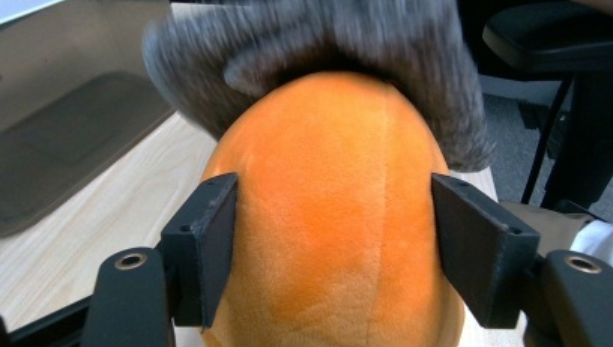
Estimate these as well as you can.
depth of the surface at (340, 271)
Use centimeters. Roughly 7.9 centimetres from the viewpoint.
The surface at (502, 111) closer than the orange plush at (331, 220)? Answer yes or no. No
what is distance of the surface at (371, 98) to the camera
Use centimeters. That's 9.4 centimetres.
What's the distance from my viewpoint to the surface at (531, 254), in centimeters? It's about 6.6 centimetres away.
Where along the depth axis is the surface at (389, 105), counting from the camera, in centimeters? About 9.4 centimetres.
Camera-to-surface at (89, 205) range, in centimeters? About 22.9 centimetres.
